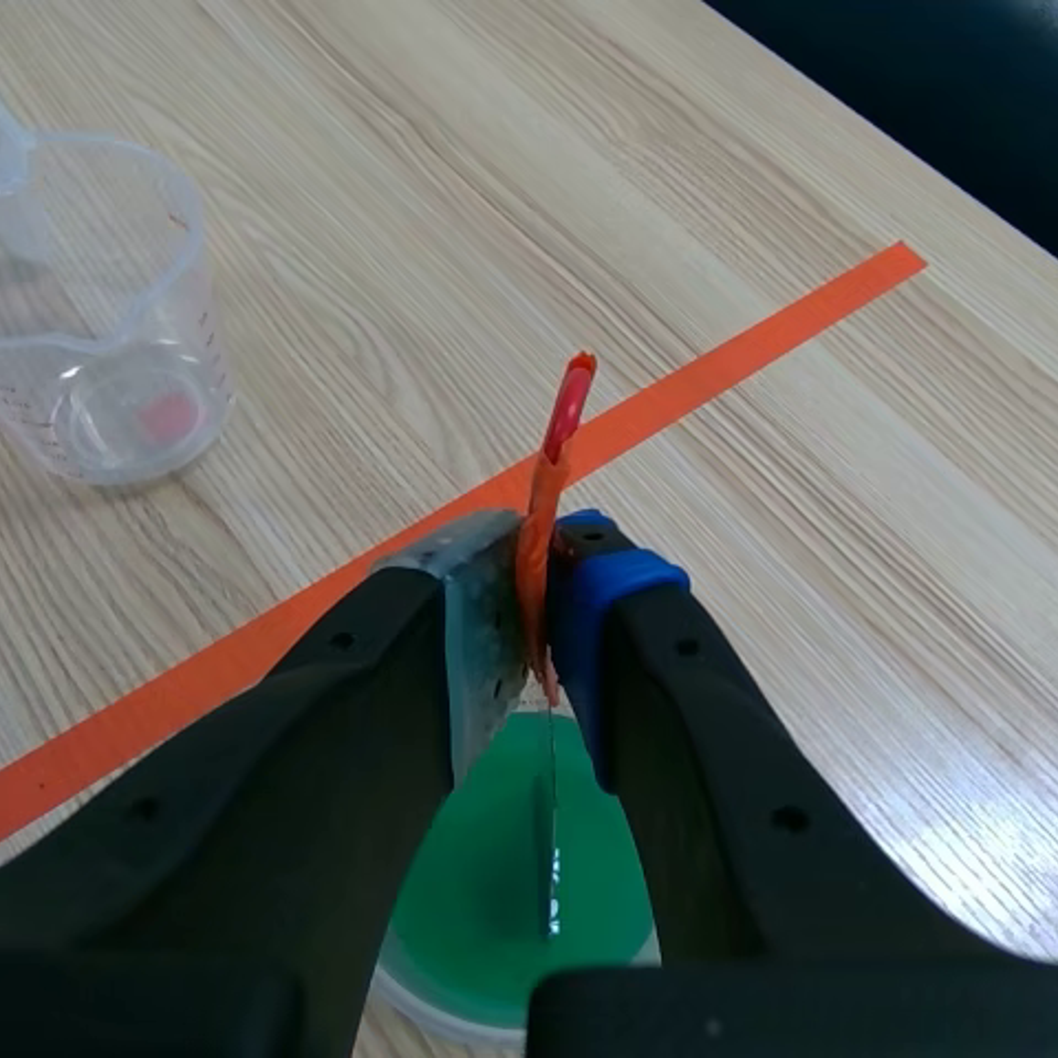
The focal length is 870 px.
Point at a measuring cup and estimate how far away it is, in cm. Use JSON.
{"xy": [58, 285], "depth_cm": 34.6}
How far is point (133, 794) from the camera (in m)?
0.07
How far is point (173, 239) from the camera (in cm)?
29.4
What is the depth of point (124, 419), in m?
0.27
